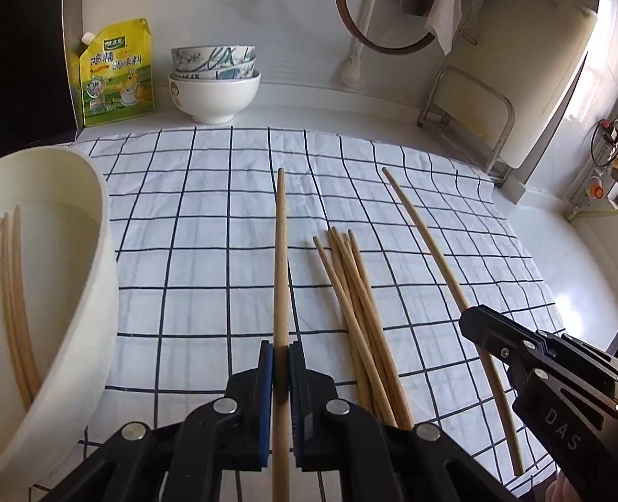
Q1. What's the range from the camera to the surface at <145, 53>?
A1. 33.2 cm

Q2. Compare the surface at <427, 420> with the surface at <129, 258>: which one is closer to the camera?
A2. The surface at <427, 420>

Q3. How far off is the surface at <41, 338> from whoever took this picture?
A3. 11.9 cm

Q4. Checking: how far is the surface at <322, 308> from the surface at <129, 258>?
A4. 15.8 cm

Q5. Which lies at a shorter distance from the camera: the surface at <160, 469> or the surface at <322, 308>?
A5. The surface at <160, 469>

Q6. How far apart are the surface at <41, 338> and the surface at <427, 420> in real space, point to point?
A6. 26.4 cm

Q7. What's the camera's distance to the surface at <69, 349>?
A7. 7.9 cm

